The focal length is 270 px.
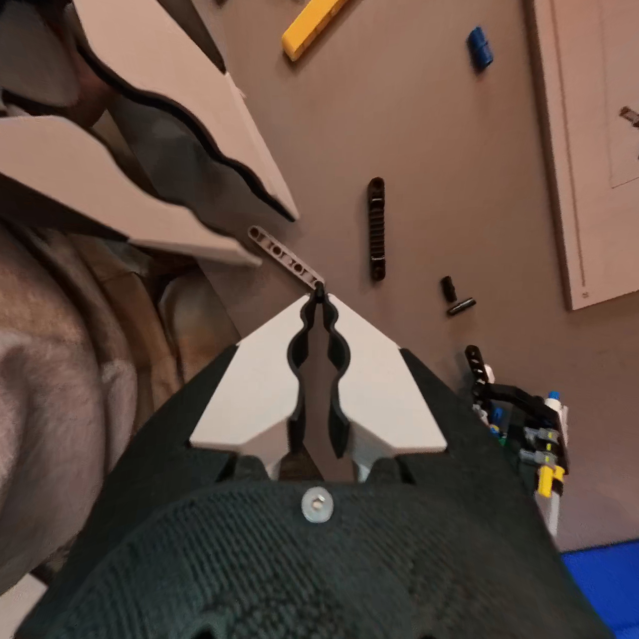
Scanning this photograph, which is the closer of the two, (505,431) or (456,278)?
(456,278)

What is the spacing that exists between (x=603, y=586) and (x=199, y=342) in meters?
0.395

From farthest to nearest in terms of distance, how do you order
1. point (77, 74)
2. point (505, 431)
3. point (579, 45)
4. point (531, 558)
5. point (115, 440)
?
point (115, 440) → point (505, 431) → point (579, 45) → point (77, 74) → point (531, 558)

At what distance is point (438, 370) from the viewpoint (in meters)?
0.190

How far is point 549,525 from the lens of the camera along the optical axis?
156mm

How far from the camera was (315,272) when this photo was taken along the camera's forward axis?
168 mm

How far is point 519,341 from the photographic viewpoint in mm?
178

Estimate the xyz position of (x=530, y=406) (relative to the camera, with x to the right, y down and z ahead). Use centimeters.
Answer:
(12.5, 5.2, 16.0)

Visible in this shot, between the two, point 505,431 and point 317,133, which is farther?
point 505,431

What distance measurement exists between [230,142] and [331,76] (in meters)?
0.070

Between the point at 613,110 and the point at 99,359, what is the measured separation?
1.099 feet

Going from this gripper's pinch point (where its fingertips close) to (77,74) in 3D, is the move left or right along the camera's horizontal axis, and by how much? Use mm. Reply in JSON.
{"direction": "left", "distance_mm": 82}

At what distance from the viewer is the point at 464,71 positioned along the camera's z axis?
0.129 meters

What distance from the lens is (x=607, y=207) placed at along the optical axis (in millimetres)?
144

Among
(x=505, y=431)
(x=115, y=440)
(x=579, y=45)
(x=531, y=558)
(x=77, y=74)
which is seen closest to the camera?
(x=531, y=558)

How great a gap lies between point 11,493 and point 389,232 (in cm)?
25.8

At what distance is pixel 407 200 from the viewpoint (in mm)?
152

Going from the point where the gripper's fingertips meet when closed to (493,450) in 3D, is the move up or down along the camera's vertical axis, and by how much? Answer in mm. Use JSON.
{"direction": "down", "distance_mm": 45}

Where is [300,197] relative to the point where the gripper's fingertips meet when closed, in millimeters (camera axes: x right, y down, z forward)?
(-11, -56, 1)

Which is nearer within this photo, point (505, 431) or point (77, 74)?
point (77, 74)

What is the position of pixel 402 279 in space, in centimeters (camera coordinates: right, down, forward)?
(5.2, -2.5, 16.8)

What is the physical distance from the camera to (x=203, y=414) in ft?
0.232

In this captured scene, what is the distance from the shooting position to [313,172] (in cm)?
14.9

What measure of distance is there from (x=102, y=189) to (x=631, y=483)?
1.285ft

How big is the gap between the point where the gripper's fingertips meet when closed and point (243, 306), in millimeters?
59

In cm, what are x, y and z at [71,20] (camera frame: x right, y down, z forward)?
(-6.9, -8.3, 7.5)

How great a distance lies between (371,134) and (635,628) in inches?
15.30
